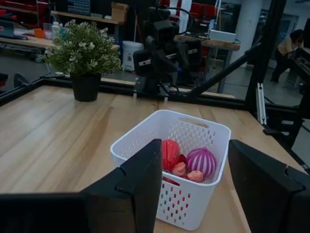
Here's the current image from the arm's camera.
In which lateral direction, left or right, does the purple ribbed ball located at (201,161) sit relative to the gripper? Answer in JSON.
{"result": "right"}
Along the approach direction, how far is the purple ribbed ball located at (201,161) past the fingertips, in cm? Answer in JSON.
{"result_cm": 23.9}
